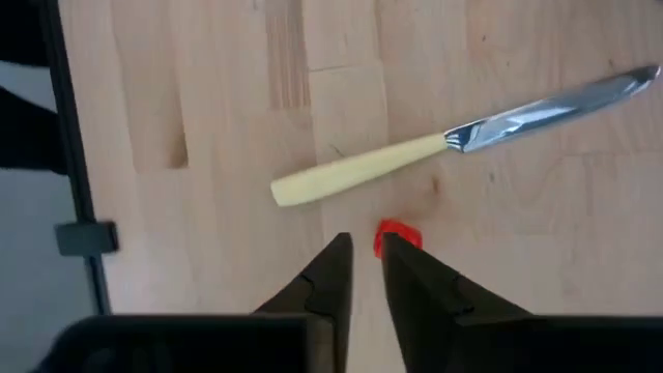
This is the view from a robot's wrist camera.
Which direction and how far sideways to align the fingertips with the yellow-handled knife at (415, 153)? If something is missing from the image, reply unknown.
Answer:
3.8 cm right
